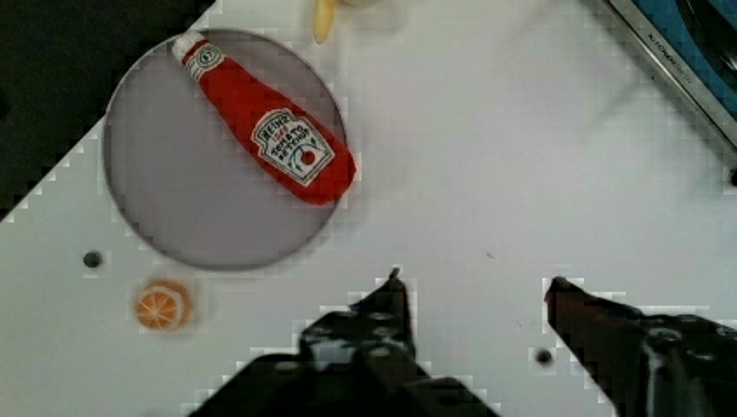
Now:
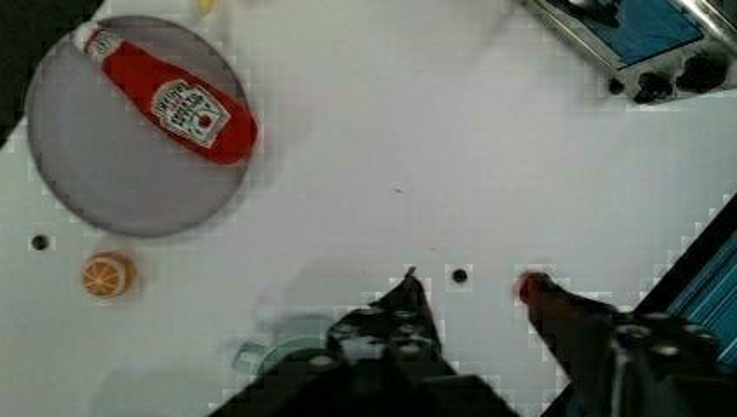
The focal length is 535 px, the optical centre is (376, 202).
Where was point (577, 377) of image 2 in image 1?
on the gripper
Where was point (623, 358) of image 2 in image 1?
on the gripper
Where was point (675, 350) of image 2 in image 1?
on the gripper
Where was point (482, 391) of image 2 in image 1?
on the gripper
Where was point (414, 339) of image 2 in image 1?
on the gripper
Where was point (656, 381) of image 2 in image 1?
on the gripper
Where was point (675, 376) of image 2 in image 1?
on the gripper
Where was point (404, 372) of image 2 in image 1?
on the gripper
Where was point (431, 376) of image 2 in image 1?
on the gripper
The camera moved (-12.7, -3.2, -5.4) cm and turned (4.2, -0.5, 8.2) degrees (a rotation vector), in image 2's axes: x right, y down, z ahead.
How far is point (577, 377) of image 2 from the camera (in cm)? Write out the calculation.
Same point in image 1: it moves with the camera, so can't triangulate
Estimated depth ≈ 13.7 cm
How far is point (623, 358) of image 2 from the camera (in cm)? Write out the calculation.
Same point in image 1: it moves with the camera, so can't triangulate
Estimated depth ≈ 11.7 cm
